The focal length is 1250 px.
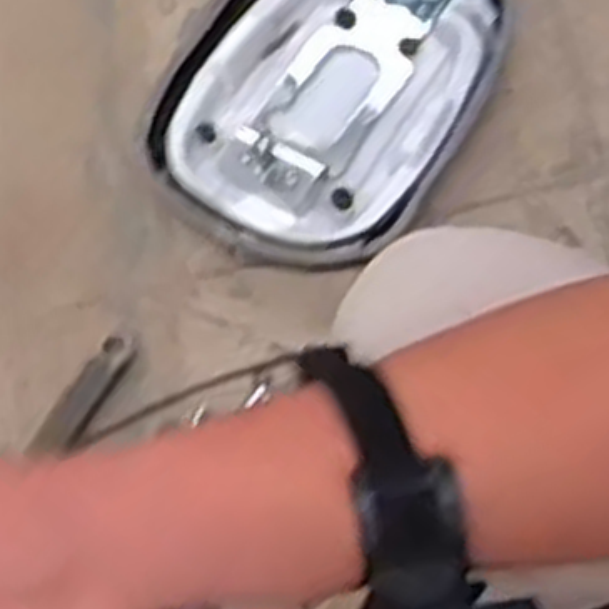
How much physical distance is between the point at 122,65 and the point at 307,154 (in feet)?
0.698

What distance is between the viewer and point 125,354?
103.1cm

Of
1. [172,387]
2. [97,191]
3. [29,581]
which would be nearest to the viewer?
[29,581]

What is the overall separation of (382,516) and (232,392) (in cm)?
60.5

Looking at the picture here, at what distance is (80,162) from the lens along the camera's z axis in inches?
44.79

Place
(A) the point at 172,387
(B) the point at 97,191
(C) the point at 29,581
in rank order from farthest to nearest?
(B) the point at 97,191
(A) the point at 172,387
(C) the point at 29,581

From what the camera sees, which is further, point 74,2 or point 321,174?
point 74,2

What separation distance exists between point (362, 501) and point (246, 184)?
2.316ft

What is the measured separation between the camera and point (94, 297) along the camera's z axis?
3.519ft

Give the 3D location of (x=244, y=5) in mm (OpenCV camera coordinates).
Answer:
(-56, -277, 1161)

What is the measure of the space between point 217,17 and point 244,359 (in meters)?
0.328

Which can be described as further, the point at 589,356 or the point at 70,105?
the point at 70,105

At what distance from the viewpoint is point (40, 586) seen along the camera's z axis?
0.414 m

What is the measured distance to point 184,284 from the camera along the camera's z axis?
42.39 inches

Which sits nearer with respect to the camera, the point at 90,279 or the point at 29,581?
the point at 29,581

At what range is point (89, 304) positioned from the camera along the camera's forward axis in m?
1.070

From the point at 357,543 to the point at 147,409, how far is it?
0.601 metres

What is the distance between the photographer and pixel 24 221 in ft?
3.649

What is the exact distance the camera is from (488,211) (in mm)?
1100

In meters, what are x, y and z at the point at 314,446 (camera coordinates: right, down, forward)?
(0.003, 0.048, 0.420)

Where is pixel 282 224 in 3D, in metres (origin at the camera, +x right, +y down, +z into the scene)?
(-0.019, -0.069, 1.079)

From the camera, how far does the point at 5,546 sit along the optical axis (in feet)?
1.326

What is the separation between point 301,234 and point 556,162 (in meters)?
0.241
